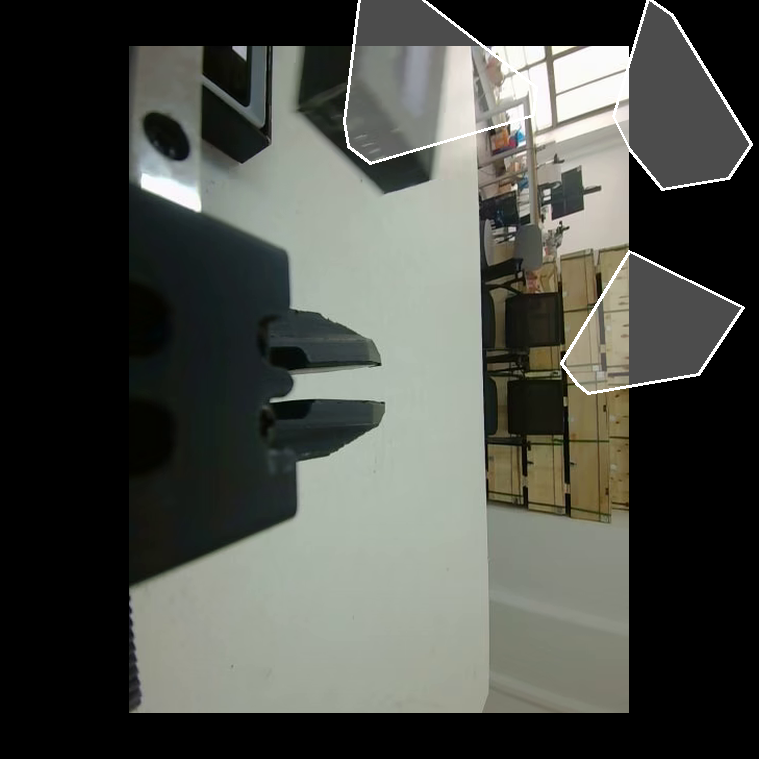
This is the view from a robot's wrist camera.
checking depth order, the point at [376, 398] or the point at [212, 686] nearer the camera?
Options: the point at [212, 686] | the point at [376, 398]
the point at [212, 686]
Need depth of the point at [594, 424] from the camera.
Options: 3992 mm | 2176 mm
2176 mm
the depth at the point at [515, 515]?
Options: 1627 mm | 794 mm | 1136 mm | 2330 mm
2330 mm
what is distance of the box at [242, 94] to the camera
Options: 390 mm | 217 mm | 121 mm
121 mm
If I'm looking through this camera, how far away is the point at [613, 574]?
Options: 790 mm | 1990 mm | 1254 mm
1990 mm
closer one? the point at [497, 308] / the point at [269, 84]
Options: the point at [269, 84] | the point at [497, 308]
the point at [269, 84]
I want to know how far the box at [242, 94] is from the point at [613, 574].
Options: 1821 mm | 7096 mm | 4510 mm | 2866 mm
2866 mm
